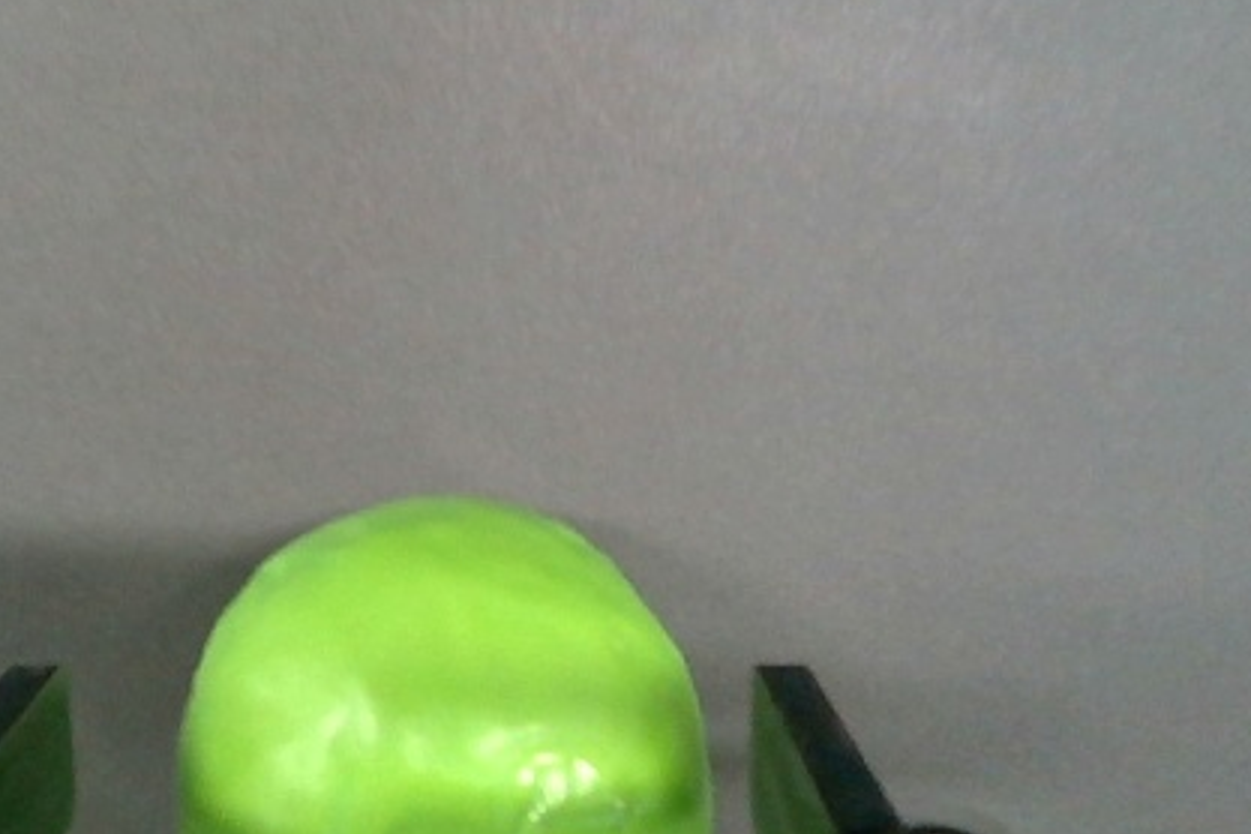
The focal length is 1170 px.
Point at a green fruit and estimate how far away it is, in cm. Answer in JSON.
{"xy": [445, 772], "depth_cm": 13.3}
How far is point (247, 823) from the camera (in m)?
0.136
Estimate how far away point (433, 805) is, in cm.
13.3
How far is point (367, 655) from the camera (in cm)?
14.0
